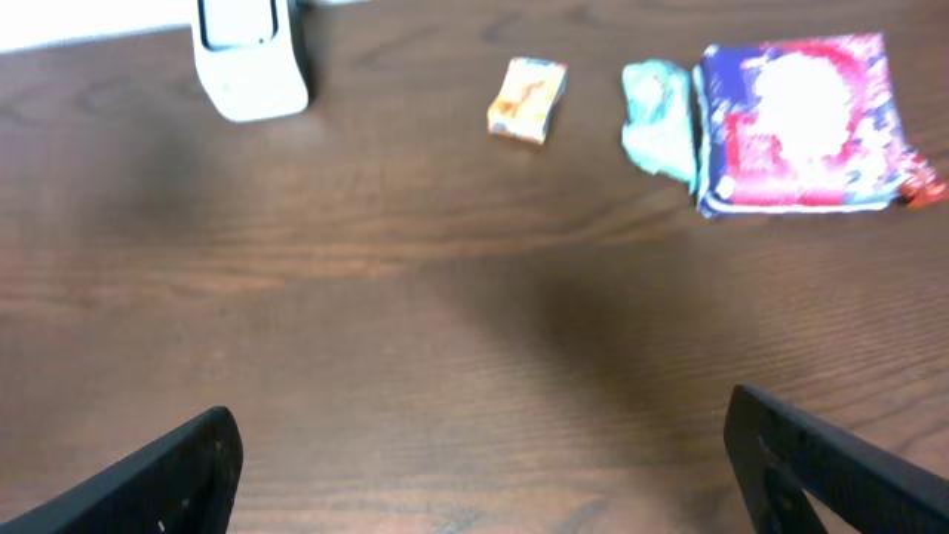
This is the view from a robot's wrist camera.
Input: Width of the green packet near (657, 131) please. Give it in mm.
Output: 54 mm
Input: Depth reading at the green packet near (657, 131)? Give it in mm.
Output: 379 mm
